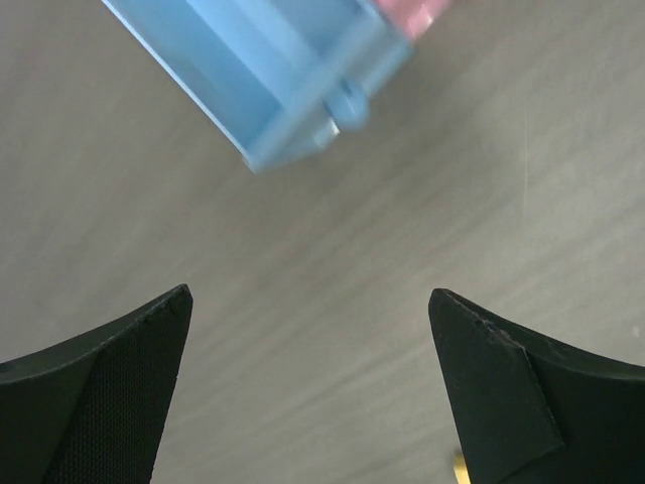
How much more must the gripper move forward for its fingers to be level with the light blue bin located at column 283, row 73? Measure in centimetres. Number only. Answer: 13.6
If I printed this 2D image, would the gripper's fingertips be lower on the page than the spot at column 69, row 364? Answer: no
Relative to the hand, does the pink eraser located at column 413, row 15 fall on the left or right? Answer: right
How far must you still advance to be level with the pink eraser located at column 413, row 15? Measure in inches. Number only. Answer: 5.0
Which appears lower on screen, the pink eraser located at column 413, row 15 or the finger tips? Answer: the finger tips
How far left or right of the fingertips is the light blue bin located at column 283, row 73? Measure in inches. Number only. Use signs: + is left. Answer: 0.7
